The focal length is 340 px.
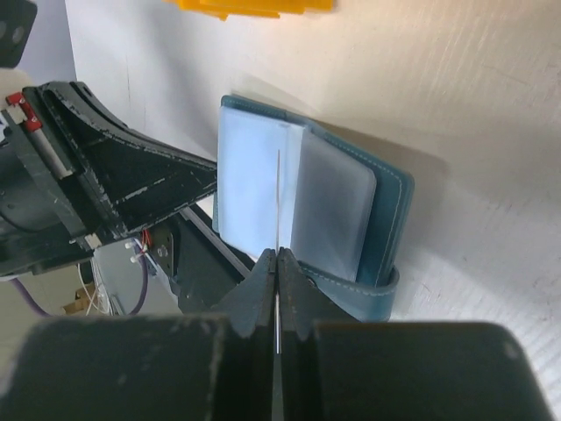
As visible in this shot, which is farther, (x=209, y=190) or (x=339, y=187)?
(x=209, y=190)

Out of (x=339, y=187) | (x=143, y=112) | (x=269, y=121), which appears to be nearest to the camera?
(x=339, y=187)

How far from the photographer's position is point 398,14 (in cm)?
13.6

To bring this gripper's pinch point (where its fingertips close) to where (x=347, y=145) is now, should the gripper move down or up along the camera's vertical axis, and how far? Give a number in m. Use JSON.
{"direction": "up", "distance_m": 0.050}

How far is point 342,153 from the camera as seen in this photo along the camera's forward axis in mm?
156

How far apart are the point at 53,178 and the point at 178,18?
0.152 m

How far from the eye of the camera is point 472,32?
0.119 m

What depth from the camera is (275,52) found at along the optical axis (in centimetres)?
19.2

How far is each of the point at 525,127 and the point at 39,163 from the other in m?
0.229

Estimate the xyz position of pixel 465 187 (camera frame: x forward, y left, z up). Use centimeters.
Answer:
(13.5, -7.3, 1.1)

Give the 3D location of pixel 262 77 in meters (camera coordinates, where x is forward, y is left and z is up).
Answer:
(0.205, 0.011, 0.083)

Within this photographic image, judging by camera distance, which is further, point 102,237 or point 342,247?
point 102,237

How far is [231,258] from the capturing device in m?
0.313

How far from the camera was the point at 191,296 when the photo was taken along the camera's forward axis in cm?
37.5

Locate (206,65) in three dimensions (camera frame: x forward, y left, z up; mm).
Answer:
(246, 54, 108)

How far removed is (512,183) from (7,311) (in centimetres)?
260.6

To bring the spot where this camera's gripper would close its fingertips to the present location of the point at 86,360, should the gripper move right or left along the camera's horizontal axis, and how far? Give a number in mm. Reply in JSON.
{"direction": "left", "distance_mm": 17}

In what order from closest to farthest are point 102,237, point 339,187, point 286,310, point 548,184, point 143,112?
point 286,310, point 548,184, point 339,187, point 102,237, point 143,112

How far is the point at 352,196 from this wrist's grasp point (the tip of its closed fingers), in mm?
42

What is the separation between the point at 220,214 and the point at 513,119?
0.579ft

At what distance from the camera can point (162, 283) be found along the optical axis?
0.447m

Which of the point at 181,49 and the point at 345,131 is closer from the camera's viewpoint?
the point at 345,131

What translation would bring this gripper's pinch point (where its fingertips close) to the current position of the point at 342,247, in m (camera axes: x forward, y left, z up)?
(0.012, -0.030, 0.002)

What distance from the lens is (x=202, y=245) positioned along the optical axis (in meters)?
0.329

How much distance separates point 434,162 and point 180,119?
22.7cm

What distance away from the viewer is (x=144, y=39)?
0.309 metres

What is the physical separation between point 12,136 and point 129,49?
0.202 meters
